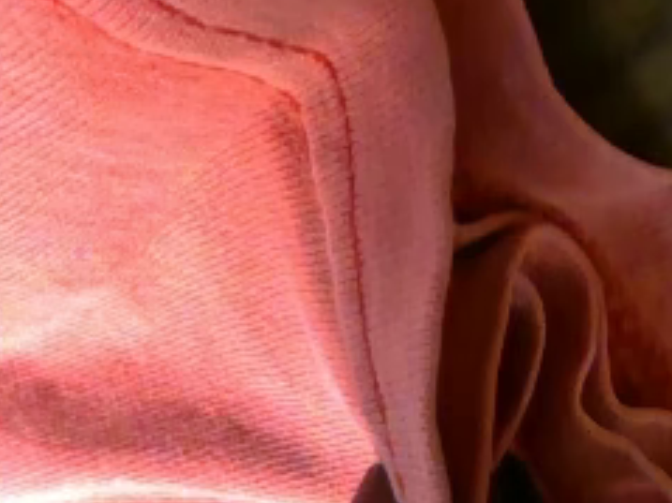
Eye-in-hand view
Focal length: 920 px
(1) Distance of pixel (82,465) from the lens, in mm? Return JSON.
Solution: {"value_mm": 140}
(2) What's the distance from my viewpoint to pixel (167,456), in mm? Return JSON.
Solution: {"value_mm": 128}
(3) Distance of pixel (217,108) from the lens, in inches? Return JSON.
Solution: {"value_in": 3.9}
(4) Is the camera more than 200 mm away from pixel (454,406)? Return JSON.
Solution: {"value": false}
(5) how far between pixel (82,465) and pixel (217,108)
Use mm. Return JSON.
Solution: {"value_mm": 66}
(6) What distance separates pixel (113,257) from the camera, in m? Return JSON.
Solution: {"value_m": 0.119}
